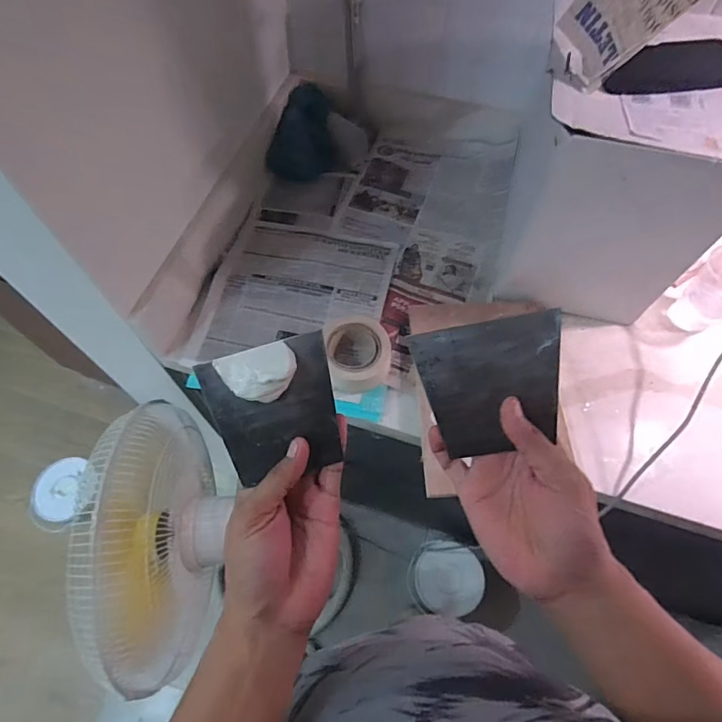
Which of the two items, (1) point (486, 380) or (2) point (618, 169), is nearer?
(1) point (486, 380)

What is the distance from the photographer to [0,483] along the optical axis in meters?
1.51

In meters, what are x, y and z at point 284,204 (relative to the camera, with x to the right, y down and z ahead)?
(-0.147, -0.300, 0.878)

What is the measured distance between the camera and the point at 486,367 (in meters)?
0.34

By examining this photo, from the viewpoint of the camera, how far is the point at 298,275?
0.77 m

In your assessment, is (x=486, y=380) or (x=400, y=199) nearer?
(x=486, y=380)

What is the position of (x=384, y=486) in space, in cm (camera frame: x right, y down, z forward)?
(7.0, 37.5, 137.1)

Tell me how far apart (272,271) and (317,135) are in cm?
32.2

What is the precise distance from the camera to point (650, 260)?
643 mm

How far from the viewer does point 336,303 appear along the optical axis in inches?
29.60

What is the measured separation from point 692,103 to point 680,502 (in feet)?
1.67

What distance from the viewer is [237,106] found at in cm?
74.5

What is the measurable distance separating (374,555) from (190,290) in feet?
3.20

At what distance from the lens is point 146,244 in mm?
639

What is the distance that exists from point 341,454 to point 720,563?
4.268 feet

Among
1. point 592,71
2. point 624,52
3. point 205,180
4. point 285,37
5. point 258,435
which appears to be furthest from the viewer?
point 285,37

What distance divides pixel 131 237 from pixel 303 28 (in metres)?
0.56

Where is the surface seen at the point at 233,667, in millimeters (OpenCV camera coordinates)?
(-82, 198, 295)

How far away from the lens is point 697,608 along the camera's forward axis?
3.925 feet

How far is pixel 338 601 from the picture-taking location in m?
1.31

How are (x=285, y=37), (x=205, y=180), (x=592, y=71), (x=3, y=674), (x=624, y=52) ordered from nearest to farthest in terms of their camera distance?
(x=624, y=52) → (x=592, y=71) → (x=205, y=180) → (x=285, y=37) → (x=3, y=674)

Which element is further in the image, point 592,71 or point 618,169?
point 592,71

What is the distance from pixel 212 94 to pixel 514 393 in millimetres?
645
